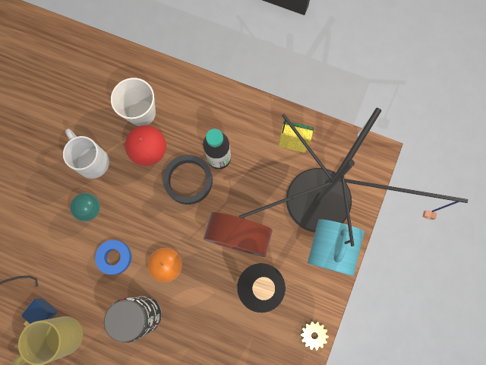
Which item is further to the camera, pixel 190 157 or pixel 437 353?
pixel 437 353

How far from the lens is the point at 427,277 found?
180.3 cm

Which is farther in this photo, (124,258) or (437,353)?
(437,353)

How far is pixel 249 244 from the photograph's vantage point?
779mm

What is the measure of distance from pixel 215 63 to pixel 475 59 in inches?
43.26

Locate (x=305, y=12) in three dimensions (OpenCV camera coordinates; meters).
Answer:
(0.270, -0.730, 2.029)

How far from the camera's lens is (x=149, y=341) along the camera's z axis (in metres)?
0.903

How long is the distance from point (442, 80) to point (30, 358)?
1.820 metres

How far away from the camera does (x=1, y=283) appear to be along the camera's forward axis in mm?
925

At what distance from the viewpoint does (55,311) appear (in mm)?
899

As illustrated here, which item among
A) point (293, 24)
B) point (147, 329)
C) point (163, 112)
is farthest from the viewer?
point (293, 24)

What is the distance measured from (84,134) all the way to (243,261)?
16.73 inches

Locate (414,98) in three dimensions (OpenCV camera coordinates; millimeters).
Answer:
(710, -348, 1954)

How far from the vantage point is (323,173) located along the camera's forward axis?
3.129 ft

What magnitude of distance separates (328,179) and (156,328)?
17.46 inches

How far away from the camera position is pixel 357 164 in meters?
0.972

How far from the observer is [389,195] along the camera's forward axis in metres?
1.871

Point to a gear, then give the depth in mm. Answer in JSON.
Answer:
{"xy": [317, 339], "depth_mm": 886}
